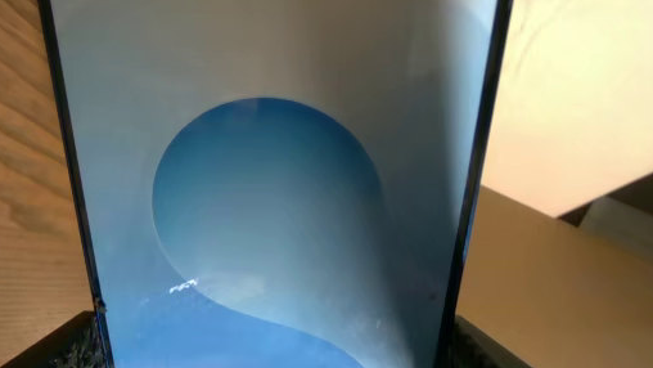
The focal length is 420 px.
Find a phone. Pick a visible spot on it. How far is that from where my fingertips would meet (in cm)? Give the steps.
Where the fingertips would meet: pixel (272, 337), depth ≈ 9.5 cm
Phone: pixel (275, 81), depth ≈ 7.5 cm
Ahead = object depth − fingertip depth = 7.5 − 9.5 = -2.0 cm
Right of the fingertips ≈ 0.1 cm
Down from the fingertips ≈ -5.3 cm
Total distance = √(ahead² + right² + down²) = √((-2.0)² + 0.1² + (-5.3)²) = 5.7 cm
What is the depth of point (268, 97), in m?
0.076
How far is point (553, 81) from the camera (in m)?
0.473
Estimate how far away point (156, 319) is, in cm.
9.0
